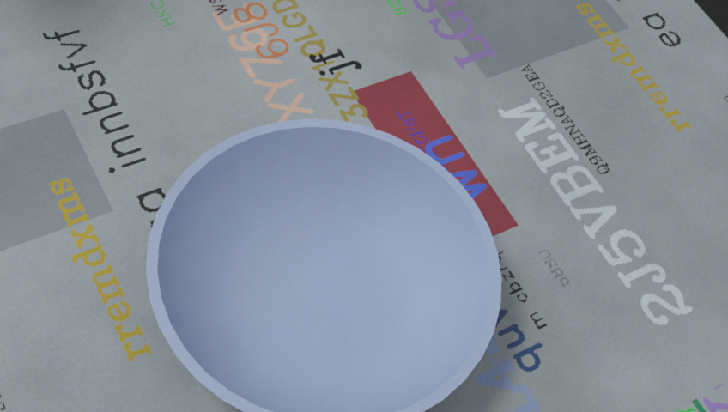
What depth would a depth sensor at the camera report for the bowl at (323, 271)? In centimeters, please.
Close to 29.4 cm.
Depth estimate for the point at (318, 130), please. In centimeters, please.
29.7 cm or so.
What is the depth value of the point at (329, 146)? In centimeters, please.
It's 30.0 cm away.
